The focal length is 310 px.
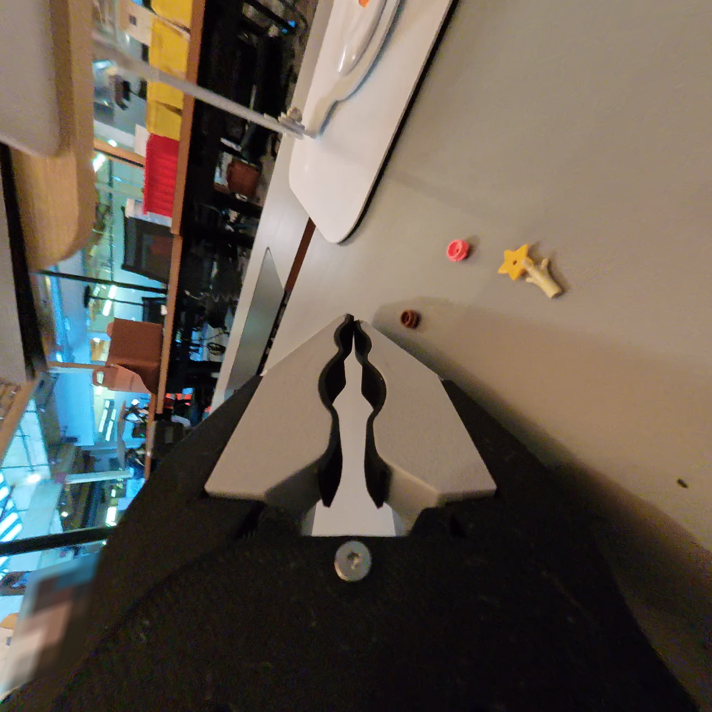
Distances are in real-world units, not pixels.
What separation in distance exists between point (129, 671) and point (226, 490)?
28mm

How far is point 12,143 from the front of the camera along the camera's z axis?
0.101 meters

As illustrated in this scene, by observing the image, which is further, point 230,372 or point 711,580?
point 230,372

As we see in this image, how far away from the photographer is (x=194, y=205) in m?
1.424

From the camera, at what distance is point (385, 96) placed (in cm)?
15.5

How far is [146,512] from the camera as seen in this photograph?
0.202 ft

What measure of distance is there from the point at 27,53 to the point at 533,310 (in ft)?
0.537

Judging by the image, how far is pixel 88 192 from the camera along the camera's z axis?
12.4 cm

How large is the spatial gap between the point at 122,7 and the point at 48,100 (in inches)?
69.64

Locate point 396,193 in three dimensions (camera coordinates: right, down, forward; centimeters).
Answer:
(2.0, -7.8, 14.5)

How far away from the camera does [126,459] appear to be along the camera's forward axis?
94.05 inches

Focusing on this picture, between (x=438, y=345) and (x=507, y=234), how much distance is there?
0.140 feet

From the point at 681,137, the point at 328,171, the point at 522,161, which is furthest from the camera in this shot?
the point at 328,171

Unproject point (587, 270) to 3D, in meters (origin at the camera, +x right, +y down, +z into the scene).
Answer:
(0.058, -0.021, 0.076)

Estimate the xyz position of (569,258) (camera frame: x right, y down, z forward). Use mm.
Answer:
(56, -26, 79)

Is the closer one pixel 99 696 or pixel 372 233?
pixel 99 696

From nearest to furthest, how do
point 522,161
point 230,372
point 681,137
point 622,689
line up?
point 622,689 → point 681,137 → point 522,161 → point 230,372

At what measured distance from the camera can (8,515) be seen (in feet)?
15.403

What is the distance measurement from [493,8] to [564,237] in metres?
0.096

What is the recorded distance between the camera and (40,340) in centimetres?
16.2

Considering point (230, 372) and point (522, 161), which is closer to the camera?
point (522, 161)

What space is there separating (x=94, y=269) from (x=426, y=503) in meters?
6.668

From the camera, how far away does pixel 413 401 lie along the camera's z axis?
88mm
